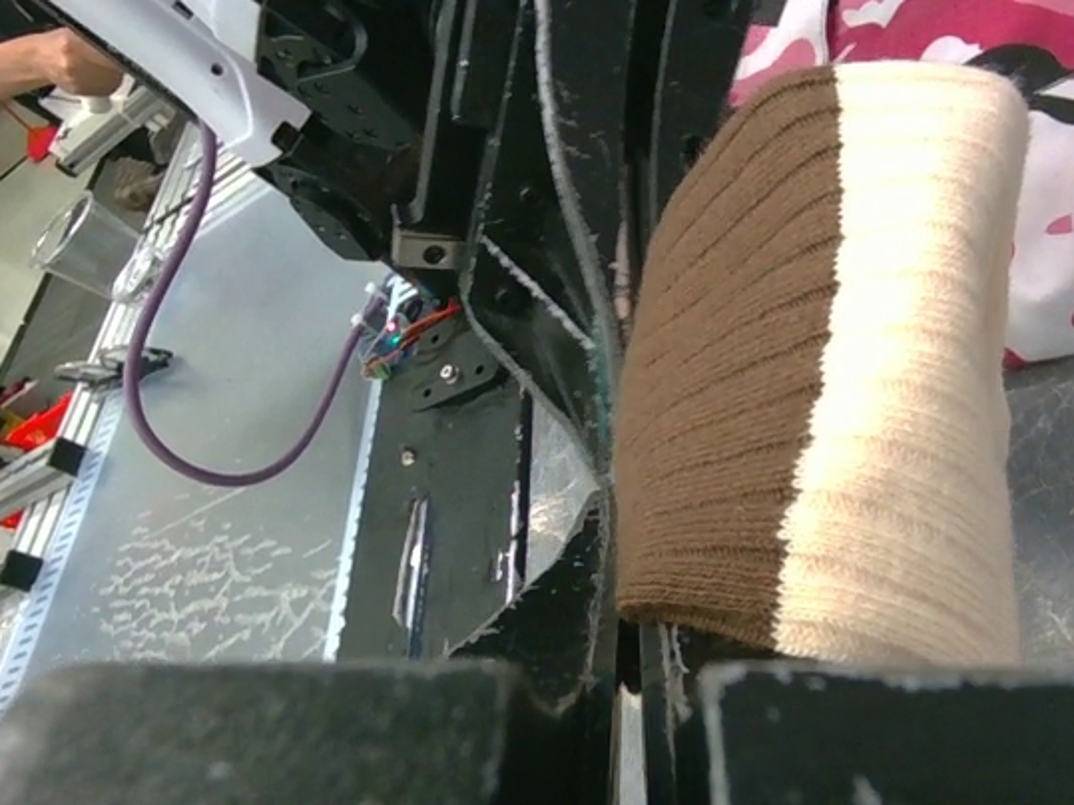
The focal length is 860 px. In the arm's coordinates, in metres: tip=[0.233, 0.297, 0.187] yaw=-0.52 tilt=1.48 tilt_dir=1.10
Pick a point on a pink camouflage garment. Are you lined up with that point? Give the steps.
Pink camouflage garment: at (1049, 6)
Where the gripper would land if lowered straight down: (917, 722)
Gap right in the picture ≈ 0.110 m
Gap up in the picture ≈ 0.259 m
Picture right, in the arm's axes = (cos(yaw), sin(yaw)) = (cos(-0.52), sin(-0.52)) = (0.868, -0.497)
Picture up, in the arm's axes = (-sin(yaw), cos(yaw)) = (0.497, 0.868)
Move = gap right × picture right + gap up × picture up = 0.110 × (0.868, -0.497) + 0.259 × (0.497, 0.868) = (0.224, 0.170) m
Target = tip + move = (0.233, 0.297) + (0.224, 0.170) = (0.457, 0.467) m
Length of the move = √(0.224² + 0.170²) = 0.281 m
Lined up (within 0.02 m)? 0.281 ≥ 0.02, so no
